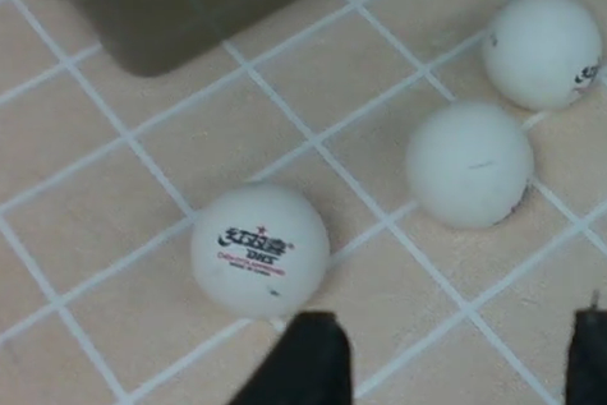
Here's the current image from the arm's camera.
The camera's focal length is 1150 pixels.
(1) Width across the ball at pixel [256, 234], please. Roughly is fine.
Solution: around 4 cm
